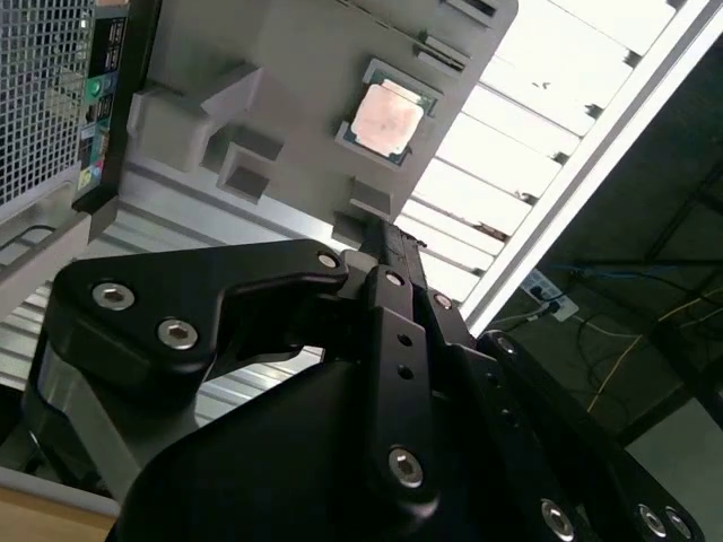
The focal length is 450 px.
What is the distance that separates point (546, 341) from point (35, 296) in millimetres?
1391

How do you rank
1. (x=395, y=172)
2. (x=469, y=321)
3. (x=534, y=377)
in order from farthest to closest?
(x=469, y=321) → (x=395, y=172) → (x=534, y=377)

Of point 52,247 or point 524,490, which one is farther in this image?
point 52,247

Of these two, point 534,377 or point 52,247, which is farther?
point 52,247

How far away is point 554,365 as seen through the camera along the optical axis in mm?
1511

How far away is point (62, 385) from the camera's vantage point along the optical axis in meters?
0.07

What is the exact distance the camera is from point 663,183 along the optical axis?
115.2 cm

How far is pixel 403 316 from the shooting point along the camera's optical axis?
0.344ft

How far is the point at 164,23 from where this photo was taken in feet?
1.00

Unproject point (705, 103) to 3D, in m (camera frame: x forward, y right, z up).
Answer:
(1.051, 0.822, 0.394)

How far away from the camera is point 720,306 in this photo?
135.6cm

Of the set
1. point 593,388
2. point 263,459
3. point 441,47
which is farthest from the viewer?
point 593,388

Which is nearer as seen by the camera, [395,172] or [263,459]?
[263,459]

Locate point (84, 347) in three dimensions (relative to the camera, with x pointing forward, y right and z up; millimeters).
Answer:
(67, -41, -12)

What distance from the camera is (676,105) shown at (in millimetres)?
1056

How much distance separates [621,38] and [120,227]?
16.59 inches

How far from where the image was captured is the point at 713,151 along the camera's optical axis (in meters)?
1.10

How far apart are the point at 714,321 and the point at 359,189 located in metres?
1.54

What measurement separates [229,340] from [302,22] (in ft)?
0.90

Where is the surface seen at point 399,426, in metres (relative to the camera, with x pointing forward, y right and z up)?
(0.069, 0.006, -0.024)

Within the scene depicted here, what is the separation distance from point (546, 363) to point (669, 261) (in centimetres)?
50.1

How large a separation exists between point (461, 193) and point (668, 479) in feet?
5.64

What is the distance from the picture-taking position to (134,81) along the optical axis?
0.32 meters
